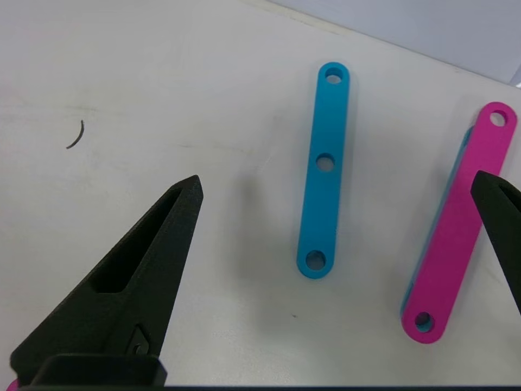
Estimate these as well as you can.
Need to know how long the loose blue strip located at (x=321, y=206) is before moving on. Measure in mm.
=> 118
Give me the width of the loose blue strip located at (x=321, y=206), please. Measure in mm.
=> 18
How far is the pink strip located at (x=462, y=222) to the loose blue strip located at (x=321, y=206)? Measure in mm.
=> 69
